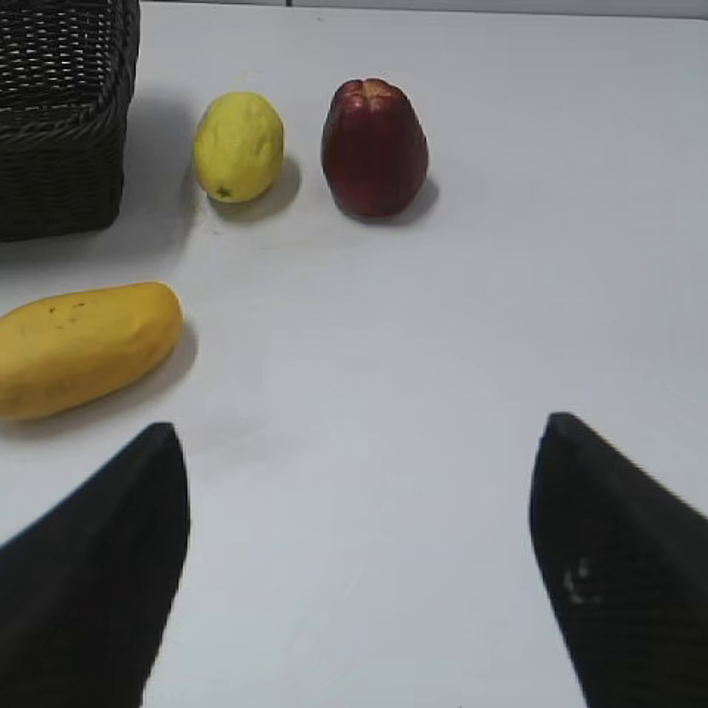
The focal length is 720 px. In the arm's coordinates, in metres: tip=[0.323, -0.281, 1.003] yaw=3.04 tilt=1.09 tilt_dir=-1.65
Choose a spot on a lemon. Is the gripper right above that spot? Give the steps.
Lemon: at (241, 133)
Spot straight below the gripper: below the picture
Offset right in the picture ≈ -0.080 m
Offset up in the picture ≈ 0.333 m
Picture right, in the arm's axes = (cos(yaw), sin(yaw)) = (cos(3.04), sin(3.04)) = (-0.995, 0.101)
Picture up, in the arm's axes = (-sin(yaw), cos(yaw)) = (-0.101, -0.995)
Move = offset right × picture right + offset up × picture up = -0.080 × (-0.995, 0.101) + 0.333 × (-0.101, -0.995) = (0.046, -0.339) m
New position = tip + move = (0.323, -0.281) + (0.046, -0.339) = (0.369, -0.620) m
Length of the move = √(0.046² + (-0.339)²) = 0.342 m
Lined up (within 0.02 m)? 0.342 ≥ 0.02, so no
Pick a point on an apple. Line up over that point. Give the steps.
Apple: at (375, 155)
Spot straight below the gripper: below the picture
Offset right in the picture ≈ 0.005 m
Offset up in the picture ≈ 0.312 m
Picture right, in the arm's axes = (cos(yaw), sin(yaw)) = (cos(3.04), sin(3.04)) = (-0.995, 0.101)
Picture up, in the arm's axes = (-sin(yaw), cos(yaw)) = (-0.101, -0.995)
Move = offset right × picture right + offset up × picture up = 0.005 × (-0.995, 0.101) + 0.312 × (-0.101, -0.995) = (-0.036, -0.310) m
New position = tip + move = (0.323, -0.281) + (-0.036, -0.310) = (0.287, -0.591) m
Length of the move = √((-0.036)² + (-0.310)²) = 0.312 m
Lined up before the move (within 0.02 m)? 0.312 ≥ 0.02, so no
